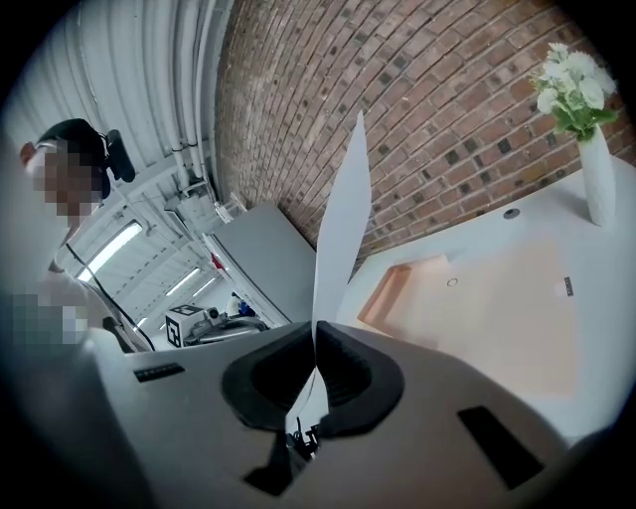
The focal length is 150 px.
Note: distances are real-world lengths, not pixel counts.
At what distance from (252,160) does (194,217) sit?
1905mm

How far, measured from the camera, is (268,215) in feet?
3.474

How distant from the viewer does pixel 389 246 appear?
0.767m

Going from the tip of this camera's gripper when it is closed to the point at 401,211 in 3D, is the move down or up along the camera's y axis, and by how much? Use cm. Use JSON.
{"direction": "up", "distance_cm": 23.0}

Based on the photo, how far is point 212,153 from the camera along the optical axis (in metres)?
1.439

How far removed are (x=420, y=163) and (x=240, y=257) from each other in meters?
1.034

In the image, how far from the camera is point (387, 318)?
0.396m

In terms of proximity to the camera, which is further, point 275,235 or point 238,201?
point 238,201

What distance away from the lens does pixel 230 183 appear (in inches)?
63.13

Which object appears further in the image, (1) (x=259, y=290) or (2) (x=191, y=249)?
(2) (x=191, y=249)

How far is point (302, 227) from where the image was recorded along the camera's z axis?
3.927 ft

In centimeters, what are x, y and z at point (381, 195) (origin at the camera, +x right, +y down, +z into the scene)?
(28.0, -25.1, 62.6)

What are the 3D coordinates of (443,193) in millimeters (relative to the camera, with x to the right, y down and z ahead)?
(466, -216, 445)

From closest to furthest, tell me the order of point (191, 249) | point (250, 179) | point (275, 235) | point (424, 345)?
1. point (424, 345)
2. point (275, 235)
3. point (250, 179)
4. point (191, 249)

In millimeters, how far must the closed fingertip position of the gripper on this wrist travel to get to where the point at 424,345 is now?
303

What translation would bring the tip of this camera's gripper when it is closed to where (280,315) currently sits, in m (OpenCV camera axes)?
(-0.236, 0.356, 0.783)

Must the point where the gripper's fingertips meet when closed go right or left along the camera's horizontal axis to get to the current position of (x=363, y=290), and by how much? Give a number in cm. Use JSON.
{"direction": "right", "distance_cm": 20.1}

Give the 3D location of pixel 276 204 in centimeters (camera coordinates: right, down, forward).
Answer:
(-36.2, -40.0, 122.6)

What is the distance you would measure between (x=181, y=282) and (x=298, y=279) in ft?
15.492

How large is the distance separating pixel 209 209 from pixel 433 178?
298.5 cm

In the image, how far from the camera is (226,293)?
4316mm

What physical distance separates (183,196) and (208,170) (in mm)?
523

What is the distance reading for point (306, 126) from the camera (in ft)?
2.009

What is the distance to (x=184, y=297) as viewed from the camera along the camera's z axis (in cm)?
369.2

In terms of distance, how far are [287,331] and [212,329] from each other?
0.734 feet

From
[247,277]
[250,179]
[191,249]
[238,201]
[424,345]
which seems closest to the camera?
[424,345]
